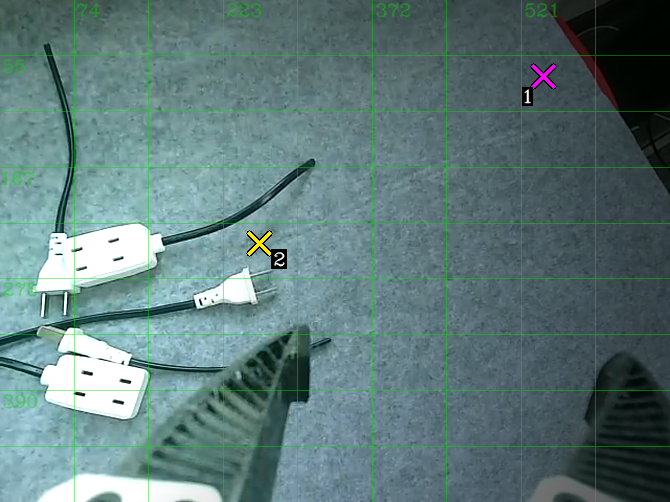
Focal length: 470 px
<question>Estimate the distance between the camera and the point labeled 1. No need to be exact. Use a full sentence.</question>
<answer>The estimated depth of the point labeled 1 from the camera is 40 cm.</answer>
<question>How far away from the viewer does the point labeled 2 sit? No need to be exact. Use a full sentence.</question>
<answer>The camera sees the point labeled 2 at a depth of 33 cm.</answer>
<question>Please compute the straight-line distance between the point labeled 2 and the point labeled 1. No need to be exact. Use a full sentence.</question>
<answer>The estimated distance from the point labeled 1 to the point labeled 2 is 28 cm.</answer>
